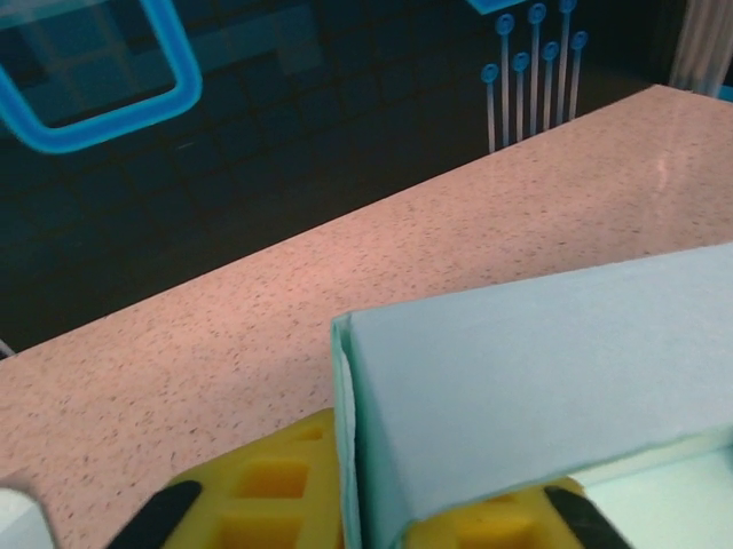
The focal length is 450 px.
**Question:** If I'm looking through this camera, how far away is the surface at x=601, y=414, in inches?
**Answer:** Approx. 2.6 inches

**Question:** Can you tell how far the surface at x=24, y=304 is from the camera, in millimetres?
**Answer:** Approx. 367 millimetres

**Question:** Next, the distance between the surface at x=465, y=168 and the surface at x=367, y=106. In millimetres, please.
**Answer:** Approx. 132 millimetres

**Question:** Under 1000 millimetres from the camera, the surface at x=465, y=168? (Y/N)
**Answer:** Y

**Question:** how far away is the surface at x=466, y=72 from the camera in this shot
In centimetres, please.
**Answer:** Approx. 42.3 centimetres

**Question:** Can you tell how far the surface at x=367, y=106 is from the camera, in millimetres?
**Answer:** Approx. 401 millimetres

